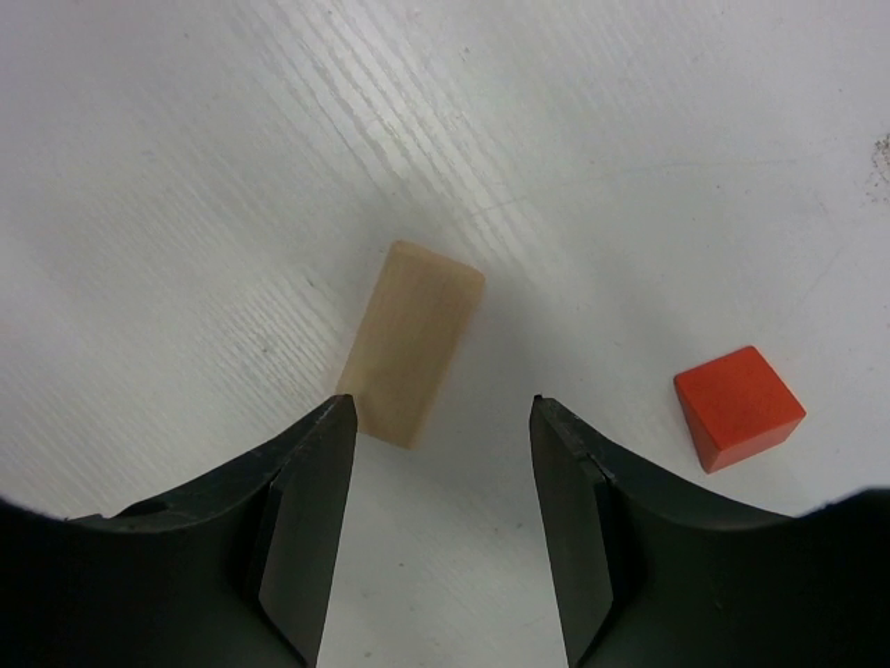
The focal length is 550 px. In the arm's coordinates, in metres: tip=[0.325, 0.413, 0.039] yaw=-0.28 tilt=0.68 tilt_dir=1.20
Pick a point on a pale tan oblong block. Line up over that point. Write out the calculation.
Pale tan oblong block: at (410, 341)
Where the gripper would land: (435, 380)
Gap right in the image ≈ -0.008 m
Gap up in the image ≈ 0.013 m
Image right, in the arm's axes = (cos(yaw), sin(yaw)) = (cos(-0.28), sin(-0.28)) = (0.961, -0.276)
Image up, in the arm's axes = (-sin(yaw), cos(yaw)) = (0.276, 0.961)
Move = gap right · image right + gap up · image up = -0.008 · (0.961, -0.276) + 0.013 · (0.276, 0.961) = (-0.004, 0.015) m
New position = tip + move = (0.325, 0.413) + (-0.004, 0.015) = (0.321, 0.428) m
Length of the move = √((-0.004)² + 0.015²) = 0.016 m
Lined up before moving (within 0.02 m)? 0.016 < 0.02, so yes
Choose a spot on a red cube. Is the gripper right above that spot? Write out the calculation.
Red cube: at (737, 407)
Where the gripper would land: (435, 380)
Gap right in the image ≈ 0.095 m
Gap up in the image ≈ -0.009 m
Image right, in the arm's axes = (cos(yaw), sin(yaw)) = (cos(-0.28), sin(-0.28)) = (0.961, -0.276)
Image up, in the arm's axes = (-sin(yaw), cos(yaw)) = (0.276, 0.961)
Move = gap right · image right + gap up · image up = 0.095 · (0.961, -0.276) + (-0.009) · (0.276, 0.961) = (0.089, -0.035) m
New position = tip + move = (0.325, 0.413) + (0.089, -0.035) = (0.414, 0.378) m
Length of the move = √(0.089² + (-0.035)²) = 0.096 m
Lined up (within 0.02 m)? 0.096 ≥ 0.02, so no
